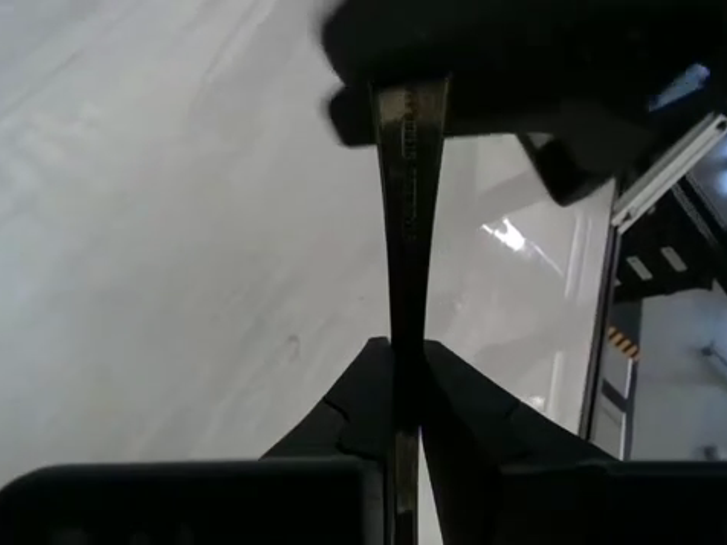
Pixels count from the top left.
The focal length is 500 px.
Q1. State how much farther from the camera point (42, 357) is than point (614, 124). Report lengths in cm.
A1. 6.3 centimeters.

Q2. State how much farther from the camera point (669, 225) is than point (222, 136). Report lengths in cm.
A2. 37.9 centimeters.

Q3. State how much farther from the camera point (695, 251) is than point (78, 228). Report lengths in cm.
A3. 44.8 centimeters.

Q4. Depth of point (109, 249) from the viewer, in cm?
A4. 19.0 centimeters.

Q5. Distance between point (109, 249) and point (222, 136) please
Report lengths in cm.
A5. 7.6 centimeters.

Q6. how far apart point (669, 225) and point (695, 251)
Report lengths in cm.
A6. 6.1 centimeters.

